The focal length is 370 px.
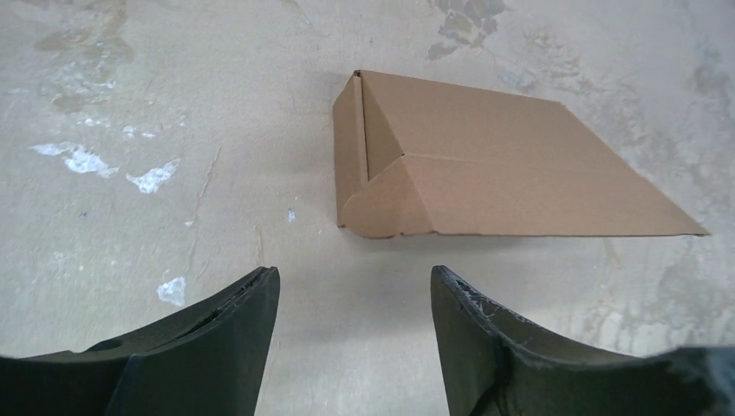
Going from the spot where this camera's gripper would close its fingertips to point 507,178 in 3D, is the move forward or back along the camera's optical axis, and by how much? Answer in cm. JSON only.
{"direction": "forward", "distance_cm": 3.8}

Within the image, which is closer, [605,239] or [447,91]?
[447,91]

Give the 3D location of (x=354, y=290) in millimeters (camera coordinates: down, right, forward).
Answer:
(56, -13, 264)

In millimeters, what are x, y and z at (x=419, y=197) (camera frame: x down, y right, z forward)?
(-6, 19, 154)

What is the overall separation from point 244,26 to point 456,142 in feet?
0.58

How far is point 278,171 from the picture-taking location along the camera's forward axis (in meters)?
0.26

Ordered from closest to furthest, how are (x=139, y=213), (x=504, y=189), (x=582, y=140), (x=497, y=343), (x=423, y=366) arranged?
(x=497, y=343) < (x=504, y=189) < (x=139, y=213) < (x=582, y=140) < (x=423, y=366)

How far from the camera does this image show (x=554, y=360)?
5.8cm

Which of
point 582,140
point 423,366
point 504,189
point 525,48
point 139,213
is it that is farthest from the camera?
point 525,48

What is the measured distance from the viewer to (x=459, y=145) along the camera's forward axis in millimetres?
195

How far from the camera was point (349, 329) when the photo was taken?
259mm

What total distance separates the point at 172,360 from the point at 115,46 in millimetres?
242

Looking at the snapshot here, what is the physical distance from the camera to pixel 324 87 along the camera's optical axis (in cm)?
27.8

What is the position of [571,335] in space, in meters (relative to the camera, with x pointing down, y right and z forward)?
(0.111, 0.178, 0.332)

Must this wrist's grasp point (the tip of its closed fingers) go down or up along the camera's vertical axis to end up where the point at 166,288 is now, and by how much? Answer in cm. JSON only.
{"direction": "down", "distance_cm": 2.1}

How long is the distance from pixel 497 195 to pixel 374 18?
20.7 cm

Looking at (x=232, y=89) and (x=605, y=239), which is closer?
(x=232, y=89)

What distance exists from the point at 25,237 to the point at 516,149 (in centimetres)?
27.5

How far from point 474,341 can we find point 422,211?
0.227ft

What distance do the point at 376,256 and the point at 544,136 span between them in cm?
14.0

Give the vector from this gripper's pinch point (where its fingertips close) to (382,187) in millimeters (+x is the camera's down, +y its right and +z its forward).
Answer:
(-37, 12, 36)

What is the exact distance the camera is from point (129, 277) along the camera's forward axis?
0.21 metres

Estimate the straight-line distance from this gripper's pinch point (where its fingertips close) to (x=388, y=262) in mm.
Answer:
131

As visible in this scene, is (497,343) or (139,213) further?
(139,213)

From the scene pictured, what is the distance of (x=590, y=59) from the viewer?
0.40 meters

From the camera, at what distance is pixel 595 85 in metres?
0.39

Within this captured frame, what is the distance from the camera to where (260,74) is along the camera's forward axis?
0.26 metres
